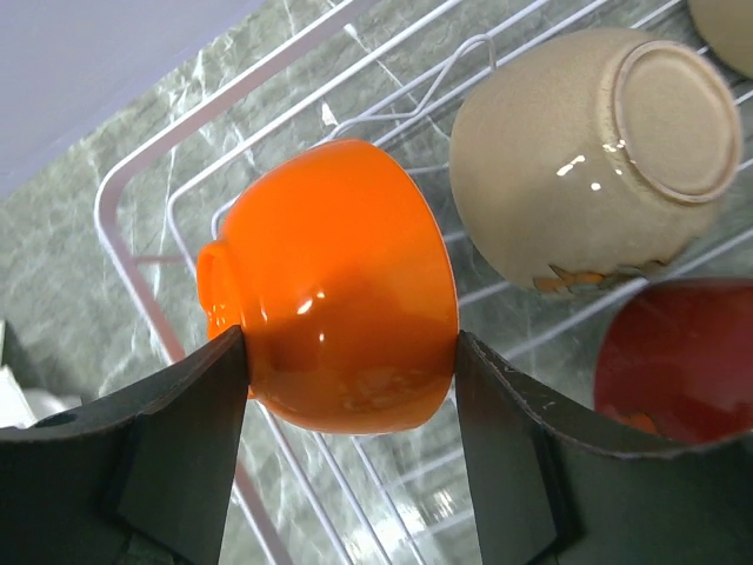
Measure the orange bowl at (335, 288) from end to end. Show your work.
Real span ~ 9.6 cm
Edge pixels: (295, 157), (360, 433)
Span in the image = sqrt((360 - 295)**2 + (433 - 157)**2) = 284 px
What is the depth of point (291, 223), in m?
0.139
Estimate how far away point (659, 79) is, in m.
0.156
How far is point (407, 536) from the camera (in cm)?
27.5
